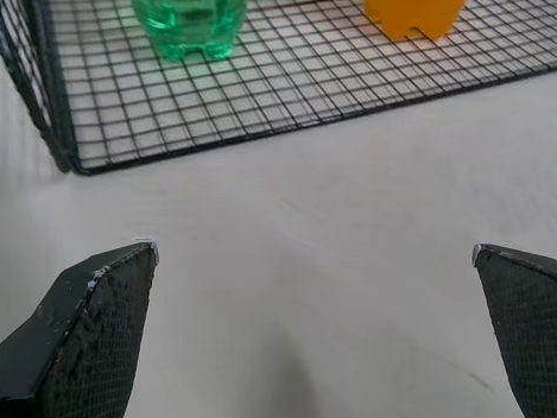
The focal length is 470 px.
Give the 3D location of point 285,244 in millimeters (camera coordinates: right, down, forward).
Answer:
(3, 15, 196)

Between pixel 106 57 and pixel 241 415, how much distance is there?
221 mm

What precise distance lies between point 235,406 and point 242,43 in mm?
218

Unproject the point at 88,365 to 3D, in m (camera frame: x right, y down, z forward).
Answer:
(-0.028, 0.023, 0.067)

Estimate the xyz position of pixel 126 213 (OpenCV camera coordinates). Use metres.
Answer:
(-0.067, 0.002, 0.206)

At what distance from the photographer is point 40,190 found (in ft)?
0.697

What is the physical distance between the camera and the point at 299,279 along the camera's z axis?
0.185 meters

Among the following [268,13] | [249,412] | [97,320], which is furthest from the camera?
[268,13]

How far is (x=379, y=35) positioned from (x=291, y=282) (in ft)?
0.641

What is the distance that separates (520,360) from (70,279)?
80 millimetres

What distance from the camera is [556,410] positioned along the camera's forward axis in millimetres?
73

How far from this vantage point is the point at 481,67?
0.948ft

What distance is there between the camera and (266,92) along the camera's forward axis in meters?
0.263

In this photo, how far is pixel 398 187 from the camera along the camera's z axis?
22.2 centimetres

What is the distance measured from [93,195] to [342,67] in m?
0.160

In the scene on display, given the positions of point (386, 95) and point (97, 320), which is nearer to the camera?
point (97, 320)

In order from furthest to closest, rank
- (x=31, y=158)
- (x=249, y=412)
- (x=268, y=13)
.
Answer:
(x=268, y=13), (x=31, y=158), (x=249, y=412)

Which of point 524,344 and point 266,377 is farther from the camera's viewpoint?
point 266,377

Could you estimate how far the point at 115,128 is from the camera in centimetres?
24.0

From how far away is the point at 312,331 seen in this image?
6.73 inches

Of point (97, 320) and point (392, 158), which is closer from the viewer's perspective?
point (97, 320)

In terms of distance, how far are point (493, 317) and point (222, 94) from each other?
0.652 ft

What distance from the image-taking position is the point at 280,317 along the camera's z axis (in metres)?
0.174
